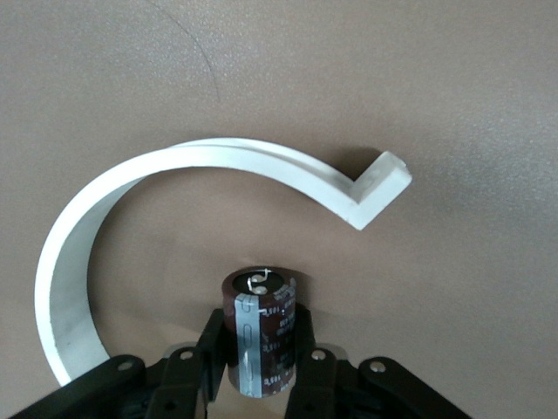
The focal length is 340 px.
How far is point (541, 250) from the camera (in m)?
0.141
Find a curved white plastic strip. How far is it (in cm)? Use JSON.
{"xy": [71, 340], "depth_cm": 15.4}
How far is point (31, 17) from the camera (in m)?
0.129
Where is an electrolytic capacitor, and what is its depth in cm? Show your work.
Position in the image: (258, 297)
Edge pixels: (258, 268), (258, 397)
Size in pixels = 397 - 268 = 129 px
Actual size: about 5.2 cm
Depth = focal length * actual size / size in pixels = 340 * 5.2 / 129 = 13.7 cm
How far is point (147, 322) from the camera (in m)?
0.167
